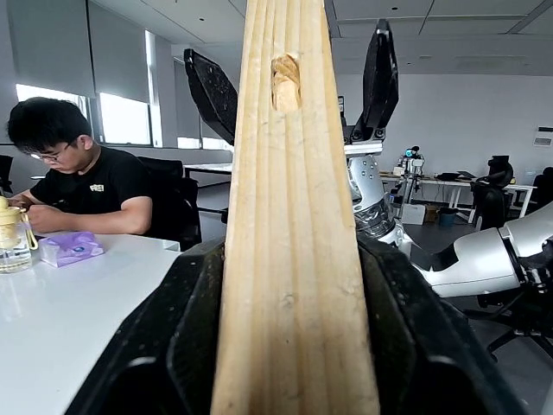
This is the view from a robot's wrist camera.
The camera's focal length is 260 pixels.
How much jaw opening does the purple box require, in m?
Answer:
approx. 0.086 metres
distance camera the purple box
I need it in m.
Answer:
approx. 0.713 metres
